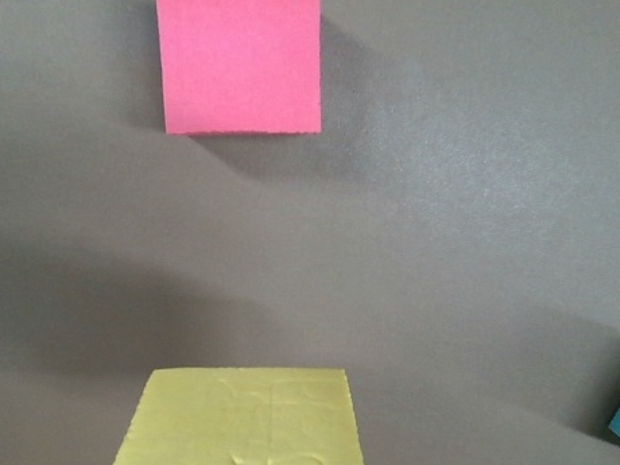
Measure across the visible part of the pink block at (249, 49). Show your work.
Real size ≈ 5.8 cm
Endpoints: (161, 49), (318, 49)
Size in the image = 318 - 161 = 157 px
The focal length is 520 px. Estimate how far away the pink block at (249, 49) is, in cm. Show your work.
Depth = focal length * real size / size in the image = 520 * 5.8 / 157 = 19.2 cm
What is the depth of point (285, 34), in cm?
19.2
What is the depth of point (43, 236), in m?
0.262
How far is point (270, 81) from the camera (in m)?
0.197
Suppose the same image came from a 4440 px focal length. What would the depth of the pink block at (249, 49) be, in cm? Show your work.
Depth = focal length * real size / size in the image = 4440 * 5.8 / 157 = 164.0 cm
